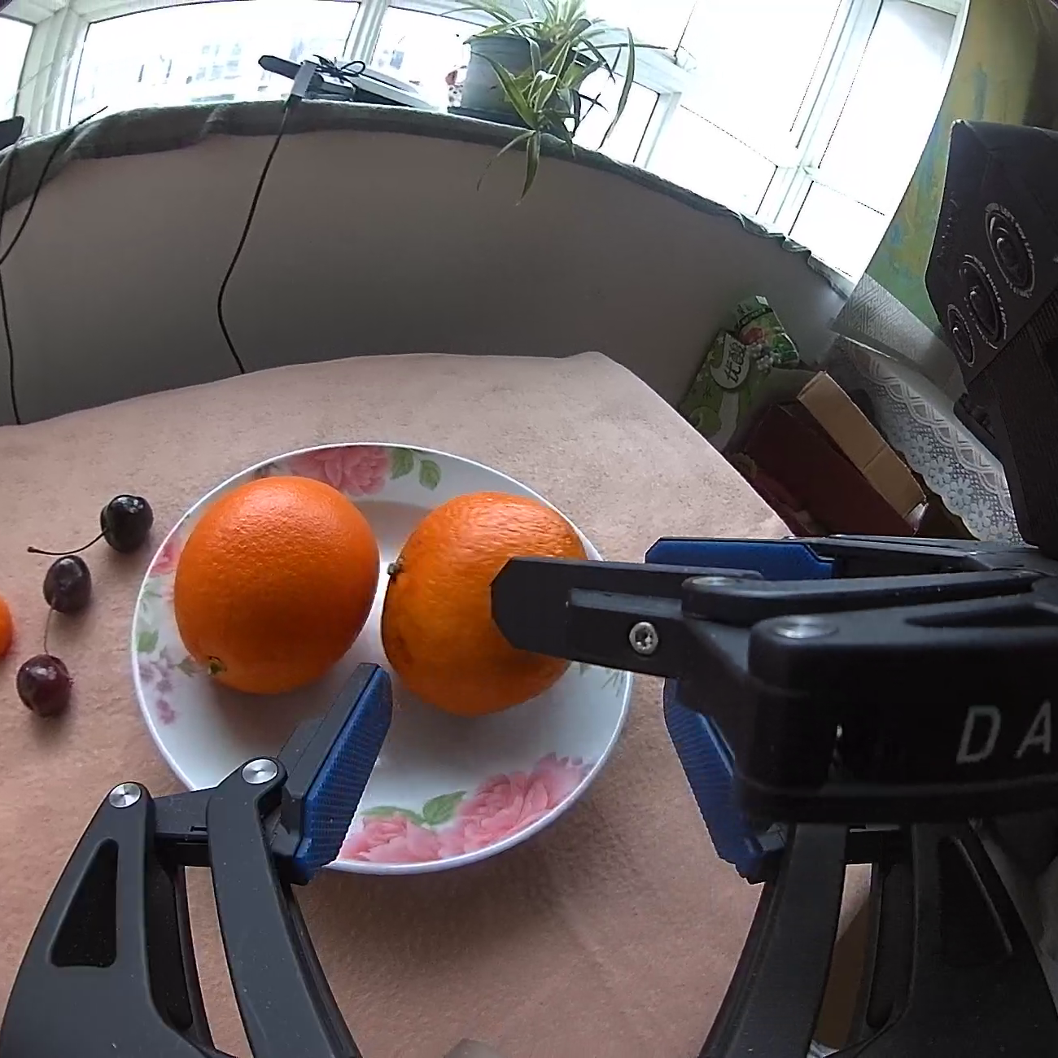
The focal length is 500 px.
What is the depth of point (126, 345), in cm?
30.8
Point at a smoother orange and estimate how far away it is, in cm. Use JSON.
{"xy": [276, 583], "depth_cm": 12.4}
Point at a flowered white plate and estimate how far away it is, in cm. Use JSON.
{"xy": [410, 823], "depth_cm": 12.2}
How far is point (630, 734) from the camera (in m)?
0.185
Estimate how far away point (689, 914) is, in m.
0.136
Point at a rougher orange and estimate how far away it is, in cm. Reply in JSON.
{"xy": [451, 603], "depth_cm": 13.1}
